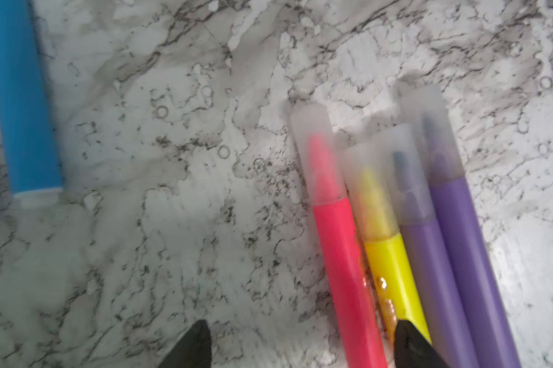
The end-effector-frame vertical offset from the gripper line to the blue pen at (30, 145) comes out to 0.04 m up.
Aligning the claw with the purple pen at (423, 105) in the gripper frame takes 0.05 m to the right and 0.05 m up.
Measured against the claw, the yellow pen at (400, 303) lies right.
To point right at the red pen at (309, 120), I need to shift 0.00 m to the right and 0.05 m up.
